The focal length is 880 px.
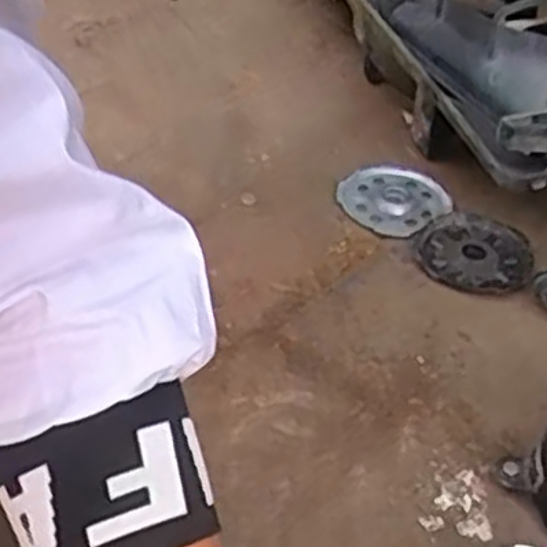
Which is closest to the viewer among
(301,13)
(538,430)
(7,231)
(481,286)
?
(7,231)

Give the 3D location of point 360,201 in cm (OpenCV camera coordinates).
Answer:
(8.5, -7.0, 85.2)

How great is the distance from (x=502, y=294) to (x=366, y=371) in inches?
5.85

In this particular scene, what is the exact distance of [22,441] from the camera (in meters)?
0.296

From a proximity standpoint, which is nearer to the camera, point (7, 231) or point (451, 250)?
point (7, 231)

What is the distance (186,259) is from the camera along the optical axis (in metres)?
0.326

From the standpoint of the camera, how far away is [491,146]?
787mm

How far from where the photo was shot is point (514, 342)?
704 millimetres

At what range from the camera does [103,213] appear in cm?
28.8

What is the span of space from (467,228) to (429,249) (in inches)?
2.01

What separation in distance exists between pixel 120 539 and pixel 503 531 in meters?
0.362

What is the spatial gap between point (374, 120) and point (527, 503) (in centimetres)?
51.8

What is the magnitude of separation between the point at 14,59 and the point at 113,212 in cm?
5.6

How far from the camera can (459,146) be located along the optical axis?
2.845 feet

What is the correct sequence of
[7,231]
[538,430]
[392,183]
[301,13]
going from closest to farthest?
[7,231]
[538,430]
[392,183]
[301,13]

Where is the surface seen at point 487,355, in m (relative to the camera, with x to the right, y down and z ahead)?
(0.170, 0.065, 0.692)

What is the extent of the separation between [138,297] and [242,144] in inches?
24.68

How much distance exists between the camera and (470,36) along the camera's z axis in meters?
0.891

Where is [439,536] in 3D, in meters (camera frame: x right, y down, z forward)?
(0.108, 0.172, 0.569)

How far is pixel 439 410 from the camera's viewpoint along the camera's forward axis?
651mm

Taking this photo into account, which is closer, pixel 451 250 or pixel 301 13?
pixel 451 250

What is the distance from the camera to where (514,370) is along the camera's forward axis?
68.1 cm

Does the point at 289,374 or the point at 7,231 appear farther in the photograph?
the point at 289,374
